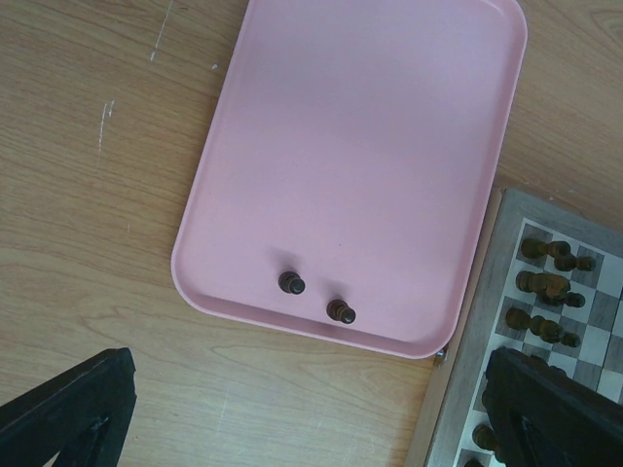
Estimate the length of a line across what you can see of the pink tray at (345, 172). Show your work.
Actual span ~ 22.1 cm
Opposite edges: (213, 121), (490, 187)
Span in pixels = sqrt((490 - 213)**2 + (187 - 121)**2) = 285 px
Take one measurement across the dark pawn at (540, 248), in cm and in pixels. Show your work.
Actual span ~ 3.5 cm
Opposite edges: (520, 248), (569, 248)
Span in pixels = 569 - 520 = 49 px
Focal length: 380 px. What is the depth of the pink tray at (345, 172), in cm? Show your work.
Distance from the camera = focal length * actual span / span in pixels = 380 * 22.1 / 285 = 29.5 cm
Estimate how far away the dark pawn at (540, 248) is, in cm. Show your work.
Distance from the camera = focal length * actual span / span in pixels = 380 * 3.5 / 49 = 27.1 cm
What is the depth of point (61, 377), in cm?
7.5
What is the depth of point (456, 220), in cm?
31.0
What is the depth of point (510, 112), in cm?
32.8
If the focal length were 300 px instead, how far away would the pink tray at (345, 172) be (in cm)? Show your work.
Distance from the camera = focal length * actual span / span in pixels = 300 * 22.1 / 285 = 23.3 cm
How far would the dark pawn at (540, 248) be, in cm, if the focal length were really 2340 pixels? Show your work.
Distance from the camera = focal length * actual span / span in pixels = 2340 * 3.5 / 49 = 167.1 cm
